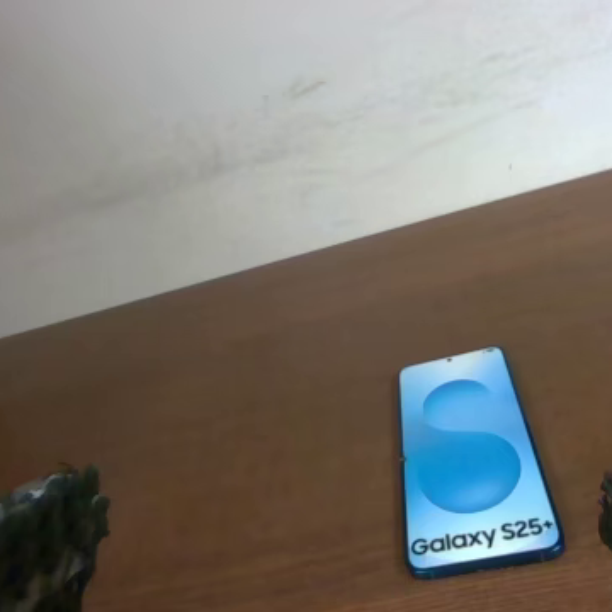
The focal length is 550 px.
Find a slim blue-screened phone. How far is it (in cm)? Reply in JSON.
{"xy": [483, 521], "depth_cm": 27.3}
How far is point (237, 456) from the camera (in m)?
0.377
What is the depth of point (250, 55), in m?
0.536
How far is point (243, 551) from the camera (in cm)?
30.7
